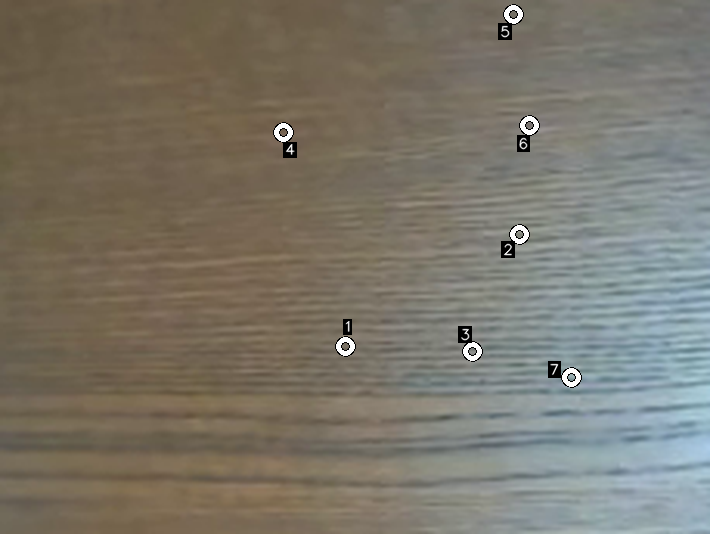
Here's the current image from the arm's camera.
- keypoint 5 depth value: 234 mm
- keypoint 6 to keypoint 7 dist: 68 mm
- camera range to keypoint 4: 241 mm
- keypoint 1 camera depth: 264 mm
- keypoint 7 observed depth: 271 mm
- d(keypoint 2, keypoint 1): 51 mm
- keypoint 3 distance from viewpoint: 267 mm
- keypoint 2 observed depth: 254 mm
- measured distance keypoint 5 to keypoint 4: 57 mm
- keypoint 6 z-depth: 244 mm
